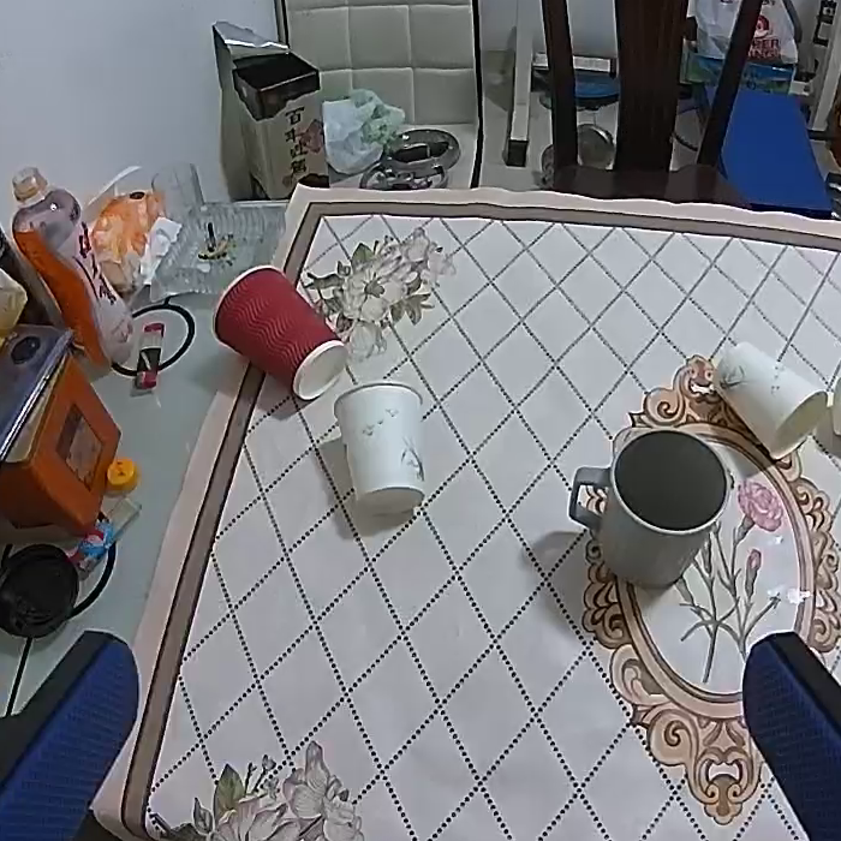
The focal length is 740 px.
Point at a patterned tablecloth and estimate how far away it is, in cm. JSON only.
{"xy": [550, 352], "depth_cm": 67.8}
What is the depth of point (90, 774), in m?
0.091
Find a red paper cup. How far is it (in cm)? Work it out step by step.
Pixel: (276, 329)
Edge pixels: (249, 362), (311, 304)
Size in pixels = √((311 - 249)² + (362 - 304)²) = 85 px
Actual size ≈ 7.5 cm
Depth = focal length × actual size / size in pixels = 740 × 7.5 / 85 = 65.3 cm
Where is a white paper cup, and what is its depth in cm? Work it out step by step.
Pixel: (381, 443)
Edge pixels: (374, 382), (396, 525)
Size in pixels = √((396 - 374)² + (525 - 382)²) = 145 px
Actual size ≈ 11.5 cm
Depth = focal length × actual size / size in pixels = 740 × 11.5 / 145 = 58.7 cm
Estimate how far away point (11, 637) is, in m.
0.537
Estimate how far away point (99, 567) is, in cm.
57.5
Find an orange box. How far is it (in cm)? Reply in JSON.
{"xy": [59, 459], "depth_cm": 54.3}
